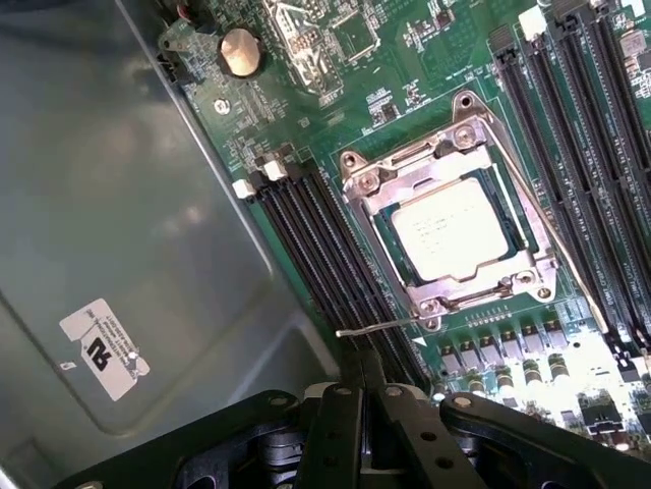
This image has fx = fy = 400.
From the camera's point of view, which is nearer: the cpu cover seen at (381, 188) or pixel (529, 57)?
pixel (529, 57)

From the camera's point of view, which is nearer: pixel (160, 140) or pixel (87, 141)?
pixel (87, 141)

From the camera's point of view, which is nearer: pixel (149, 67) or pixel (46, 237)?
pixel (46, 237)

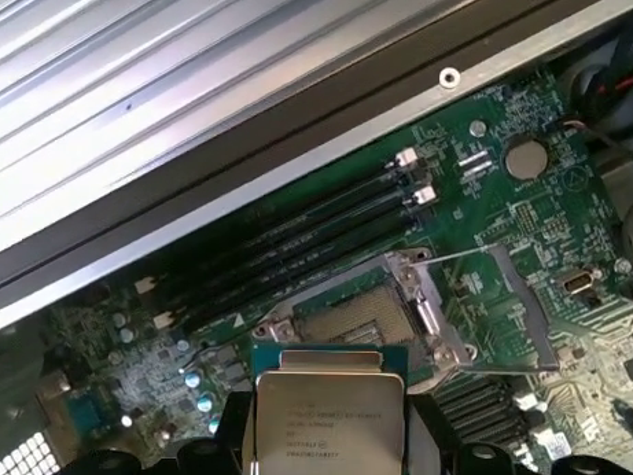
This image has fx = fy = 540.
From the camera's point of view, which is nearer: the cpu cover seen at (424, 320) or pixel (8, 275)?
pixel (8, 275)

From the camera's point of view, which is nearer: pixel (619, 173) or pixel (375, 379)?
pixel (375, 379)

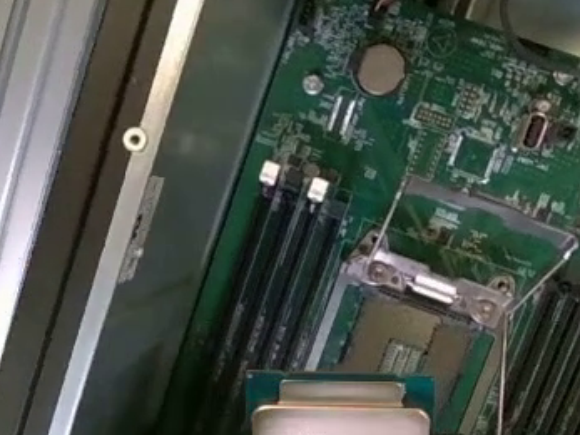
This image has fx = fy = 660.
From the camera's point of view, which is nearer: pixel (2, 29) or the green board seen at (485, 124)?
green board seen at (485, 124)

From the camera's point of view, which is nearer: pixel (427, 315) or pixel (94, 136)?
pixel (94, 136)

